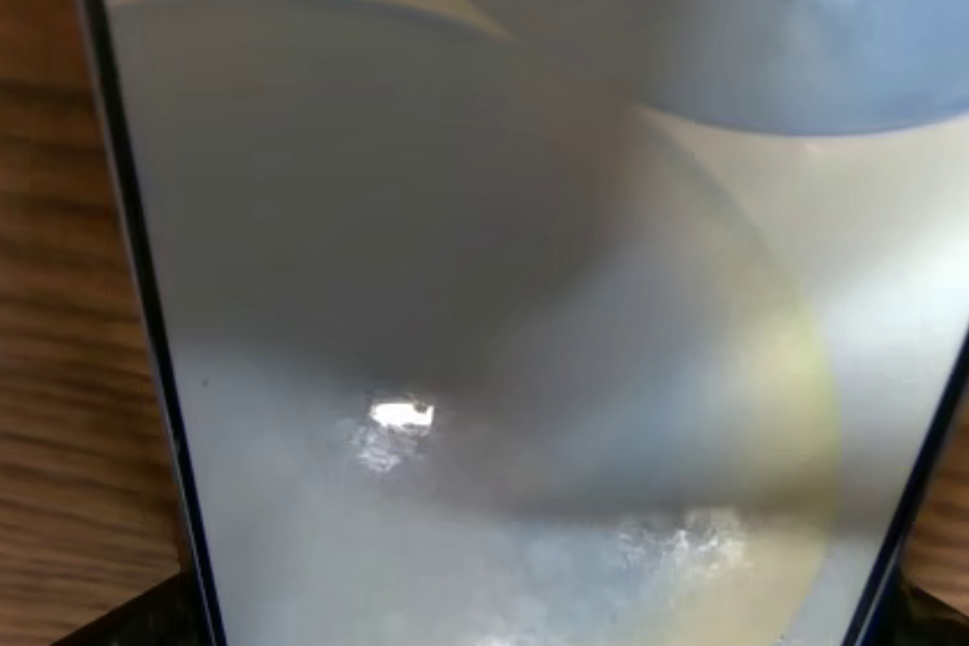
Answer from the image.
1. How far is the phone near [584, 192] laterally from where the fingertips are? Report lengths in centimetres.
Right by 0.4 centimetres
2. Self-check: in my camera frame, up or down to aim at the phone near [584, 192]?
Up
